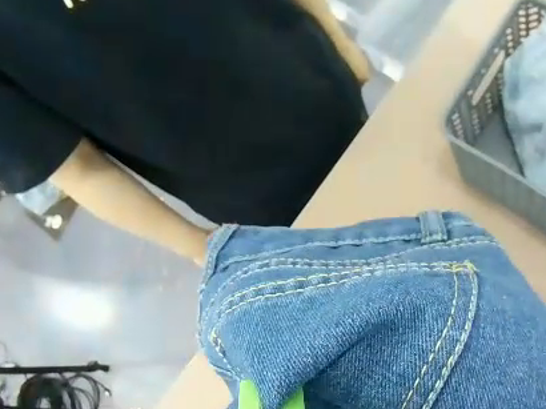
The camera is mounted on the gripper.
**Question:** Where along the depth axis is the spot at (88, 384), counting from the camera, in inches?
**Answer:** 68.2 in

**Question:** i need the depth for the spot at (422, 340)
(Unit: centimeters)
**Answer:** 13.3 cm

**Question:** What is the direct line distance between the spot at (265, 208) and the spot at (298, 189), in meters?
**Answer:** 0.059 m

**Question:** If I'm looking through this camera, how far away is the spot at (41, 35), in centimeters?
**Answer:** 40.3 cm

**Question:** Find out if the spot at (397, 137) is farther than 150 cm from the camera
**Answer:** no

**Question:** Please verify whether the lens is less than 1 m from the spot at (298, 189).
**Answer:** yes

